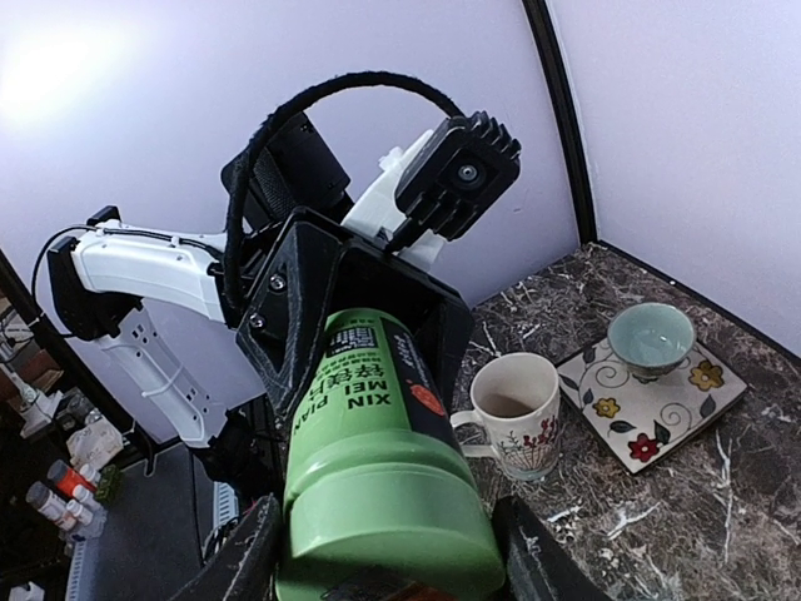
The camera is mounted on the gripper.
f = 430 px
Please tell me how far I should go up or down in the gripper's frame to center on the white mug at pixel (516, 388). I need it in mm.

Move the gripper 197 mm down.

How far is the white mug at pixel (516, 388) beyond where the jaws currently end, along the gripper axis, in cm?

About 30.9 cm, forward only.

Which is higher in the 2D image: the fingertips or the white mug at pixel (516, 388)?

The white mug at pixel (516, 388) is higher in the 2D image.

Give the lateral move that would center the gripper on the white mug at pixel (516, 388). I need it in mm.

Looks like 140 mm to the right.

